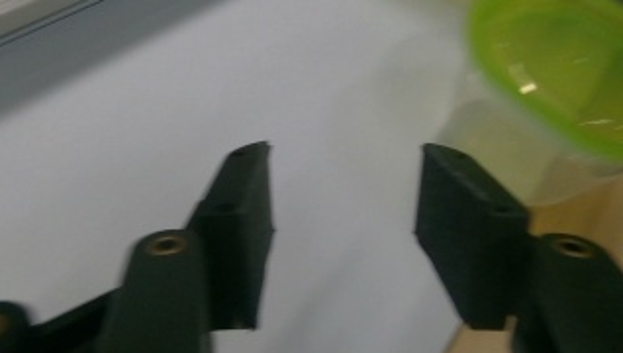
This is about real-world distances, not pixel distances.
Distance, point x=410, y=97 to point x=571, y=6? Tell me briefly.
Around 3.3 inches, point to point.
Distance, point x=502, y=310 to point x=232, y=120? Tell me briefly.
Around 6.2 inches, point to point.
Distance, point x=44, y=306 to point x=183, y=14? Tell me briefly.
Around 6.8 inches, point to point.
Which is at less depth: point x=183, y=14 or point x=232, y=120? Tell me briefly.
Point x=232, y=120 is closer to the camera.
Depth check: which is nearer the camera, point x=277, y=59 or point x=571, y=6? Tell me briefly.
Going with point x=571, y=6.
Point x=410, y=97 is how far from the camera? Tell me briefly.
Point x=410, y=97 sits about 9.4 inches away.
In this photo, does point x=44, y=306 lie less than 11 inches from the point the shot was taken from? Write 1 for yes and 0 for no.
1
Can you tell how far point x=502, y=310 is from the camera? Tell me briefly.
Around 3.2 inches.
